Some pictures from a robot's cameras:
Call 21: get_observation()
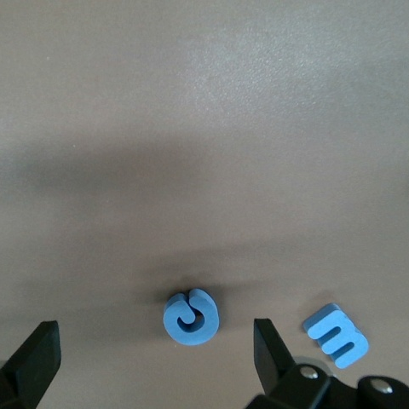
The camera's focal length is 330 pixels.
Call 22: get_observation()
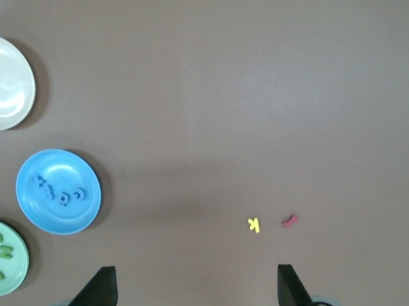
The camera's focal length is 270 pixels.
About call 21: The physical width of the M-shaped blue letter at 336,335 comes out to 2.5 cm.
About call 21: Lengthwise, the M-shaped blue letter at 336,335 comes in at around 3.8 cm.
